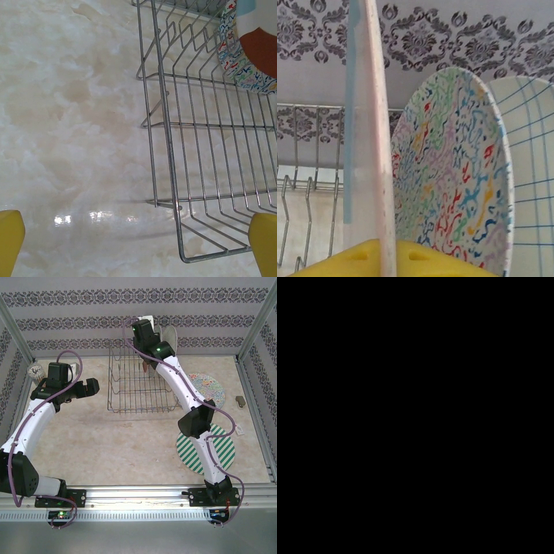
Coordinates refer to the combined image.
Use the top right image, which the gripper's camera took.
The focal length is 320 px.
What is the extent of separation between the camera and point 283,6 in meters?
0.254

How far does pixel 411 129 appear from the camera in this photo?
34.1 cm

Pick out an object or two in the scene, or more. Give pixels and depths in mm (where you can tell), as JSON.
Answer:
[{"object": "floral plate", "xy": [447, 181], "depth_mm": 247}, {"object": "cream plate", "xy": [368, 99]}]

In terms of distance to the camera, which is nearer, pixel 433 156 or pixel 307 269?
pixel 307 269

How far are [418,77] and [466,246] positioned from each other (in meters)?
0.179

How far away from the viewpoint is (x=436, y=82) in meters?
0.288

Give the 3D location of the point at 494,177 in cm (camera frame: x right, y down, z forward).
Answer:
(4.5, 2.3, 19.2)

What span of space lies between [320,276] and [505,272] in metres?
0.114

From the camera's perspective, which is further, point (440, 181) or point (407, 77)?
point (407, 77)

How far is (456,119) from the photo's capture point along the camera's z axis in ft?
0.835

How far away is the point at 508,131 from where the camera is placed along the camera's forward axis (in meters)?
0.287

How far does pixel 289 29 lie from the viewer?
272 millimetres

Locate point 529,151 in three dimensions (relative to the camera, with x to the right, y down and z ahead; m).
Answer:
(0.088, 0.010, 0.261)

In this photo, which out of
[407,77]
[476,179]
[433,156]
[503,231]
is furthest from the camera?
[407,77]

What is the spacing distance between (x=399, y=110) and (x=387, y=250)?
0.298 metres

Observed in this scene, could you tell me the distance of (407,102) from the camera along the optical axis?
0.357 m

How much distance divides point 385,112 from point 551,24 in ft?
0.862

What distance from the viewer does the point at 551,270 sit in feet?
0.730
